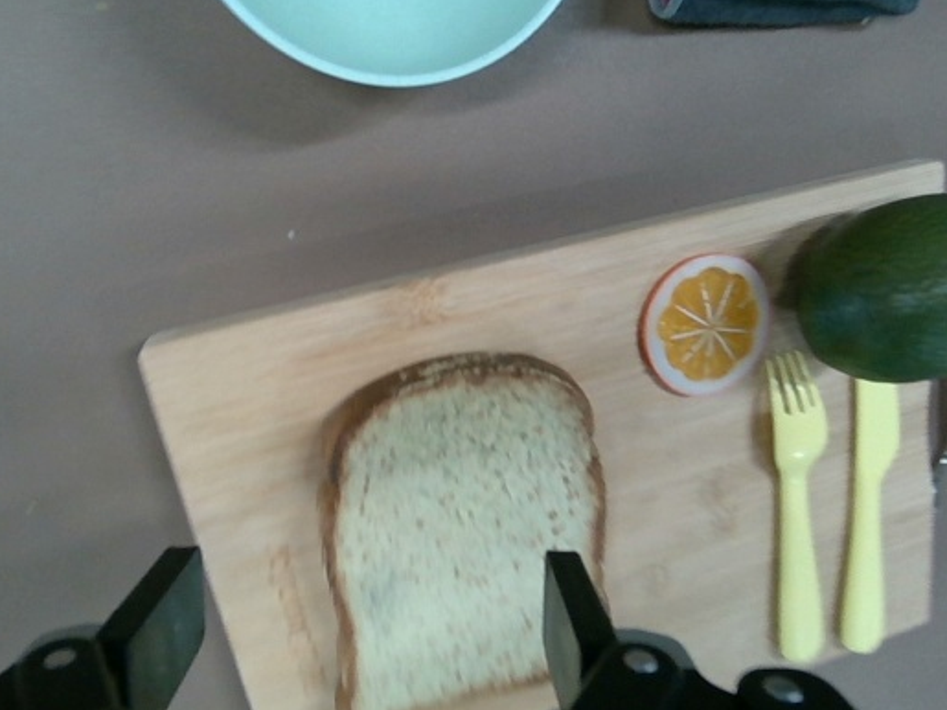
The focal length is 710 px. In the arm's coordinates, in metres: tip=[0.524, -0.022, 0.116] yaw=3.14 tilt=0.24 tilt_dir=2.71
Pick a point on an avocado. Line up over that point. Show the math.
Avocado: pixel (909, 286)
Spot straight below the gripper: (336, 440)
Error right in the image: about 0.192 m
Error up in the image: about 0.051 m
Image right, in the arm's axes = (cos(yaw), sin(yaw)) = (cos(3.14), sin(3.14)) = (-1.000, 0.002)
Image up, in the arm's axes = (-sin(yaw), cos(yaw)) = (-0.002, -1.000)
Move = error right * image right + error up * image up = 0.192 * (-1.000, 0.002) + 0.051 * (-0.002, -1.000) = (-0.192, -0.051) m
New position = tip + move = (0.524, -0.022) + (-0.192, -0.051) = (0.332, -0.073) m
Distance to move = sqrt((-0.192)^2 + (-0.051)^2) = 0.199 m
Lined up before the move (within 0.02 m)? 0.199 >= 0.02, so no
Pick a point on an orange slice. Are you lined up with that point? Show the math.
Orange slice: pixel (707, 322)
Spot straight below the gripper: (336, 440)
Error right in the image: about 0.149 m
Error up in the image: about 0.030 m
Image right, in the arm's axes = (cos(yaw), sin(yaw)) = (cos(3.14), sin(3.14)) = (-1.000, 0.002)
Image up, in the arm's axes = (-sin(yaw), cos(yaw)) = (-0.002, -1.000)
Move = error right * image right + error up * image up = 0.149 * (-1.000, 0.002) + 0.030 * (-0.002, -1.000) = (-0.149, -0.030) m
New position = tip + move = (0.524, -0.022) + (-0.149, -0.030) = (0.375, -0.052) m
Distance to move = sqrt((-0.149)^2 + (-0.030)^2) = 0.152 m
Lined up (within 0.02 m)? 0.152 >= 0.02, so no
